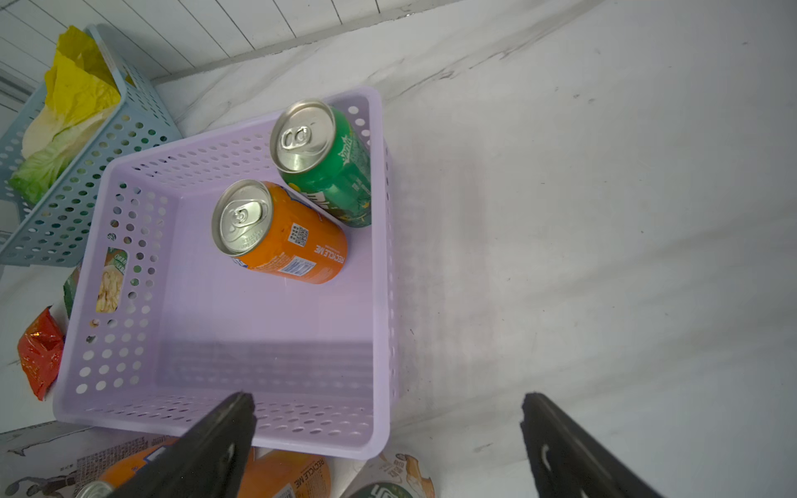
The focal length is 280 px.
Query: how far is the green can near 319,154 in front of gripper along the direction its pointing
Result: About 13.8 cm.
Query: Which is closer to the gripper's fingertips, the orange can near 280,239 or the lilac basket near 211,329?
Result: The orange can.
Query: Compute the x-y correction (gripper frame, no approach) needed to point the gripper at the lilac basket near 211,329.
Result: Left: 21.1 cm, down: 13.9 cm.
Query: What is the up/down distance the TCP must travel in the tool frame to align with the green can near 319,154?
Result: Up: 5.6 cm.
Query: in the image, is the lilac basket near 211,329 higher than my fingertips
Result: Yes.
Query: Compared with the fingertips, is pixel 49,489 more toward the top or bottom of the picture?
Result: Bottom.
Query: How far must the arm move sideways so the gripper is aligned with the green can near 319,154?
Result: Left: 4.9 cm.
